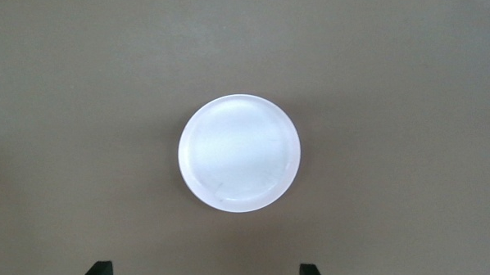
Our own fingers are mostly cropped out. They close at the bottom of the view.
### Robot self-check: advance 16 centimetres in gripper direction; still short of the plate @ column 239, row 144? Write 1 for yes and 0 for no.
1

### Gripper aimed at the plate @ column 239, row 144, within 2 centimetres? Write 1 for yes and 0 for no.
0

